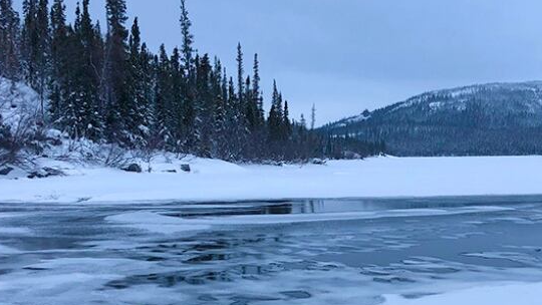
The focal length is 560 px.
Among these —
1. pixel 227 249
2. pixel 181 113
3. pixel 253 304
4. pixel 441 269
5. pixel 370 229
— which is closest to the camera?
pixel 253 304

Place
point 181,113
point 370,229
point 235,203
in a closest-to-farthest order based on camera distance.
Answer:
point 370,229 < point 235,203 < point 181,113

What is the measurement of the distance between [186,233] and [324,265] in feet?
17.5

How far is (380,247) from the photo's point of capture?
41.0ft

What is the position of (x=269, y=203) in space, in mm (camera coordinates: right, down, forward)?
(-60, 2126, 23622)

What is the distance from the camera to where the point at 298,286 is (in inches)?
344

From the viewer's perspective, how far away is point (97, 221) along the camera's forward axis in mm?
17324

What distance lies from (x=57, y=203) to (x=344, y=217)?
12.2 meters

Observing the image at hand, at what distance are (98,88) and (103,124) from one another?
488cm

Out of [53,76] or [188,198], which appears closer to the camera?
[188,198]

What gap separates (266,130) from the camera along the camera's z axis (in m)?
76.8

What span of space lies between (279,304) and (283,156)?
222ft

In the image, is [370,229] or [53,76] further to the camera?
[53,76]

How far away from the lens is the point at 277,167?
2554 inches

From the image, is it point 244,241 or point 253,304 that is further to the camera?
point 244,241

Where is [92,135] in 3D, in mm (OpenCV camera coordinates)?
(-14623, -1369, 46338)

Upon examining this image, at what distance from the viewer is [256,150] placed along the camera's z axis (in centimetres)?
6676

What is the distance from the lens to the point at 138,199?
2482 cm

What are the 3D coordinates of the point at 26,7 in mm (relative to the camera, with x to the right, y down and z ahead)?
(-32584, -19354, 74961)

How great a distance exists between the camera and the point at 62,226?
1619 cm

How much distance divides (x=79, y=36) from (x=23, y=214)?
132ft

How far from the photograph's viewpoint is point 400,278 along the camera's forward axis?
9.25 meters

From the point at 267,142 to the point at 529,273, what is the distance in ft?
212
